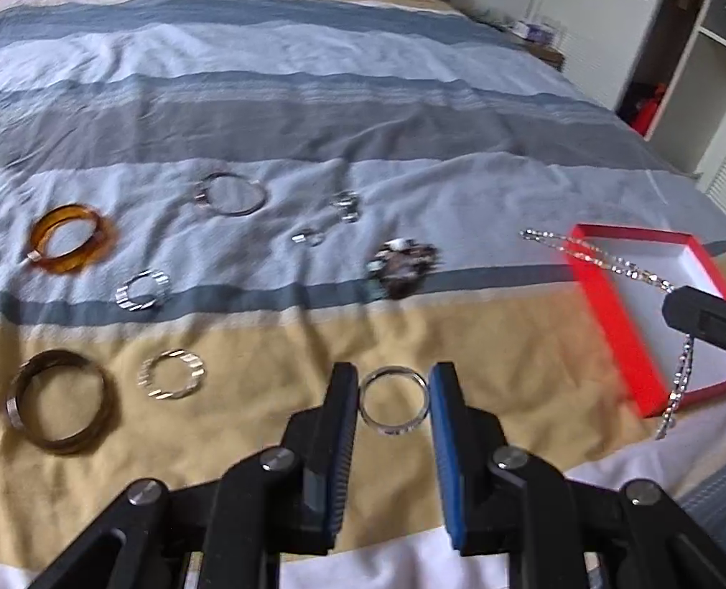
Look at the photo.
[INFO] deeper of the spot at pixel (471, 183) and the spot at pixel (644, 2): The spot at pixel (644, 2)
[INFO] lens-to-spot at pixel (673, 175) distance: 25.0 inches
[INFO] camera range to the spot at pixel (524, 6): 70.7 inches
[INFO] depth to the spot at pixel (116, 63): 23.2 inches
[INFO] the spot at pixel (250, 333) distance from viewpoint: 11.9 inches
